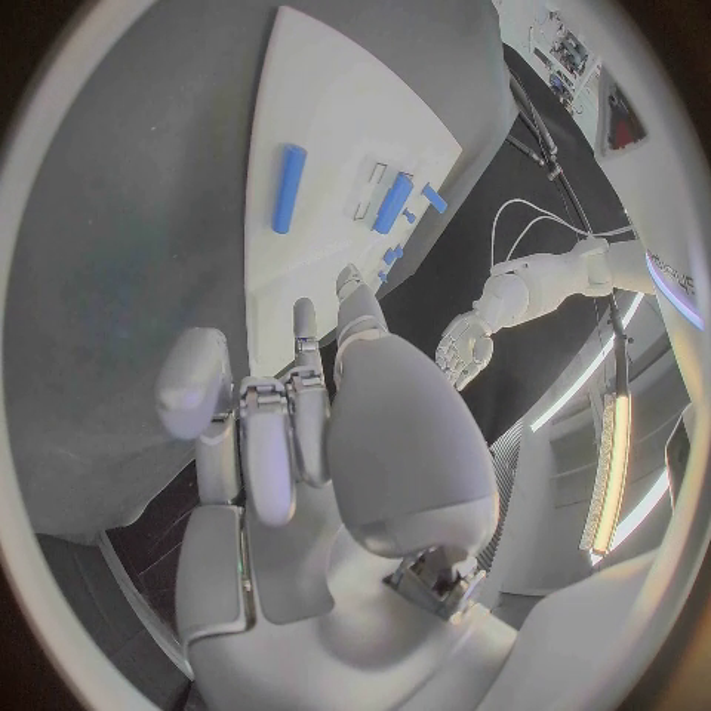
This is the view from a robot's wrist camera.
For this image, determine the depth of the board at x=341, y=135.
4.4 inches
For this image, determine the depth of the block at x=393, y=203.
7.4 inches
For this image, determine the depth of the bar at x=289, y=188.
4.1 inches
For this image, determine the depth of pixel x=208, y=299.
5.3 inches
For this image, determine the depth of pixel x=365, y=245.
10.8 inches
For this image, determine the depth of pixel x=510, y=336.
33.5 inches
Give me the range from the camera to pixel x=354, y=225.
8.6 inches
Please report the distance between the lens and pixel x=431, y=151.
7.9 inches
